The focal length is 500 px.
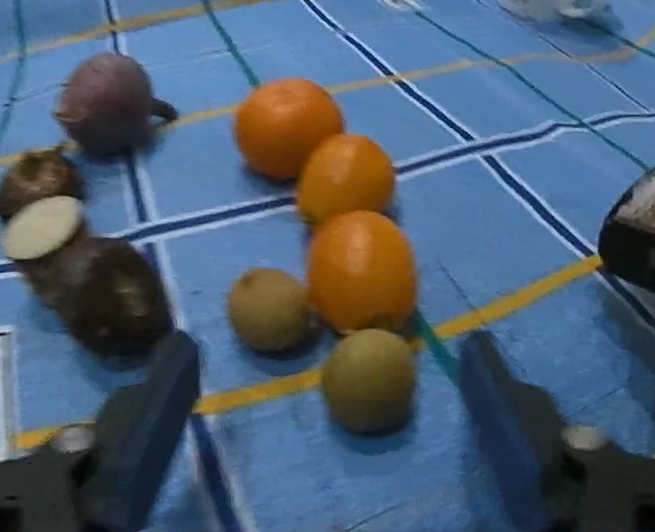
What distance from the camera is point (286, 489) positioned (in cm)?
12.3

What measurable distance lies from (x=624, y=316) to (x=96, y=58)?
9.89 inches

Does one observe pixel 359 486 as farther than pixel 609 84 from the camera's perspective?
No

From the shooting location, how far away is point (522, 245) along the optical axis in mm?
183

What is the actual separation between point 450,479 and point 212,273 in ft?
0.35

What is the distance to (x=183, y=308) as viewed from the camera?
0.17 meters

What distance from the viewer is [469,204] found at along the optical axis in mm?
198

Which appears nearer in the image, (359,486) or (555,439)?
(555,439)

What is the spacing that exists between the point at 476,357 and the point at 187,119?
0.648 feet

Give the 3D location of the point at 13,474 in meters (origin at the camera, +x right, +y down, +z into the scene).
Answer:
(-0.054, 0.038, 0.069)

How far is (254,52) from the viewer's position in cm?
29.6

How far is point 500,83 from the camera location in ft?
0.87

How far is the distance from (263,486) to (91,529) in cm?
6.5

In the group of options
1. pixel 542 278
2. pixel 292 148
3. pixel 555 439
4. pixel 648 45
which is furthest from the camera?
pixel 648 45

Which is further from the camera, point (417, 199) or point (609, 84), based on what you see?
point (609, 84)

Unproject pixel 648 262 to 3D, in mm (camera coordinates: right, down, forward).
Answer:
(91, 1, 120)

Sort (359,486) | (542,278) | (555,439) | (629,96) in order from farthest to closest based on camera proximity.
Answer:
(629,96) > (542,278) > (359,486) > (555,439)

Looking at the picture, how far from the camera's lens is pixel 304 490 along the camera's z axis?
0.404 ft

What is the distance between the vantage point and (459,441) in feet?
0.43

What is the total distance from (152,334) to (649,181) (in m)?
0.17

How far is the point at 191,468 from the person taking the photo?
0.413 feet

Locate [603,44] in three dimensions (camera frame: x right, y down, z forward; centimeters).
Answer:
(22.8, -17.6, 33.0)

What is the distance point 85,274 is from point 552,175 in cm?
19.5
